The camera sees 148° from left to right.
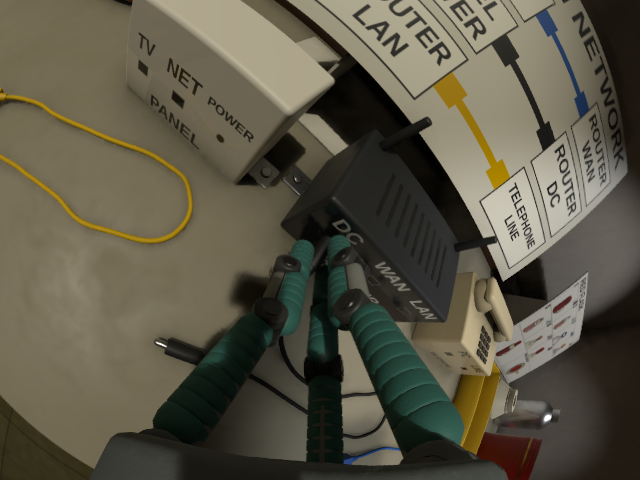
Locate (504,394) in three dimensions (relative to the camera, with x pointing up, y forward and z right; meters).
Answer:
(-0.415, 0.440, 0.495)

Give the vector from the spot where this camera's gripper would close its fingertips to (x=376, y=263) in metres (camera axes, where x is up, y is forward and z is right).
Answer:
(-0.002, 0.018, 0.042)

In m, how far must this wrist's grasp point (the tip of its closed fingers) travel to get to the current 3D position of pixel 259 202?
0.081

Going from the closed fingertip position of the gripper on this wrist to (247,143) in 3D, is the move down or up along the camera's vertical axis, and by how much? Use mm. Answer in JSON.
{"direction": "up", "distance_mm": 77}

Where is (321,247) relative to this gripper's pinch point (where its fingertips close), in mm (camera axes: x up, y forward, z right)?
(11, 13, 0)

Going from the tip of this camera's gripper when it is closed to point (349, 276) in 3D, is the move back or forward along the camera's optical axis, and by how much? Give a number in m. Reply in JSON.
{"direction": "back", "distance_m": 0.052}

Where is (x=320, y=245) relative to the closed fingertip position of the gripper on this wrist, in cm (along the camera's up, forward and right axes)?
(1.2, 1.3, -0.1)

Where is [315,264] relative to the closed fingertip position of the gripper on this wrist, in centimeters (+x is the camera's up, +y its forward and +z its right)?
(-0.1, 0.7, -0.5)

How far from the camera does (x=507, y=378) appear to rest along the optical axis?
557mm

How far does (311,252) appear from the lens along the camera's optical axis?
0.531ft

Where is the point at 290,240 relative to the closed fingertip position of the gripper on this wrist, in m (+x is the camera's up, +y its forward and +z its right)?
(0.016, 0.049, -0.027)

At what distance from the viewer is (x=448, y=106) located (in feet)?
0.579

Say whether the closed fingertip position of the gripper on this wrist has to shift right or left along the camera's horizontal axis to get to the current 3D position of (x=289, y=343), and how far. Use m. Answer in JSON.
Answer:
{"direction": "left", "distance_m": 0.027}

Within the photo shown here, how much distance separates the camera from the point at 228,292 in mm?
174

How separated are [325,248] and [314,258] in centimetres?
1.2

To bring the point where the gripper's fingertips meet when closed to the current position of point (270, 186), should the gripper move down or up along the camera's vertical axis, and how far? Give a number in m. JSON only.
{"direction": "up", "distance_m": 0.064}

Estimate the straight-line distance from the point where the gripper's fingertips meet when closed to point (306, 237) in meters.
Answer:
0.042

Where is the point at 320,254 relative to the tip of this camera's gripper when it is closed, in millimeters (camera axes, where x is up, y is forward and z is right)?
(6, 10, -1)

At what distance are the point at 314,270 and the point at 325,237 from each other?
26 millimetres
